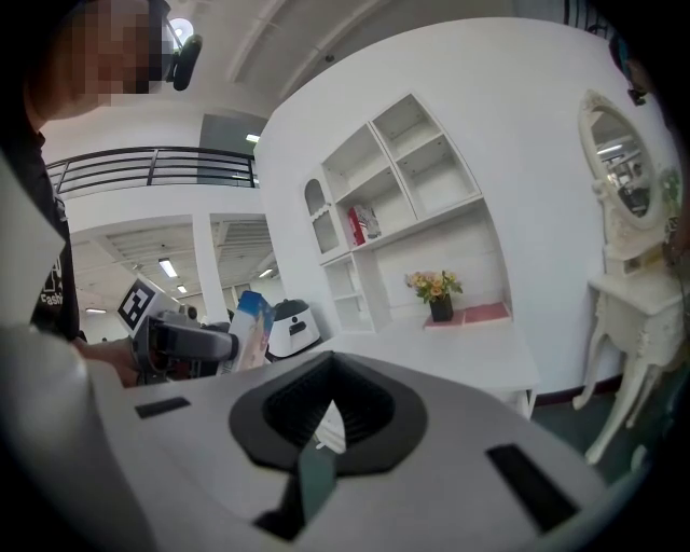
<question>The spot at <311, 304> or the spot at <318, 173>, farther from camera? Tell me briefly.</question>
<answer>The spot at <311, 304>, I'd say.</answer>
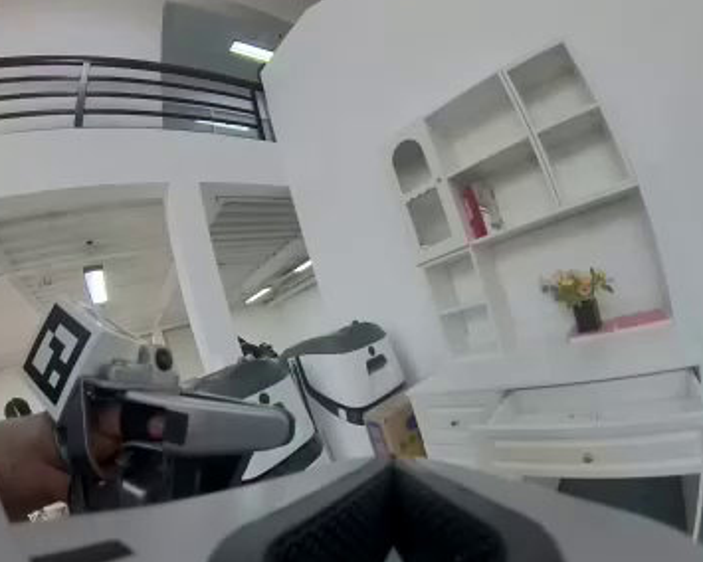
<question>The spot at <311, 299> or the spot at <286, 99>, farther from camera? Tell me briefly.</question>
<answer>The spot at <311, 299>, I'd say.</answer>
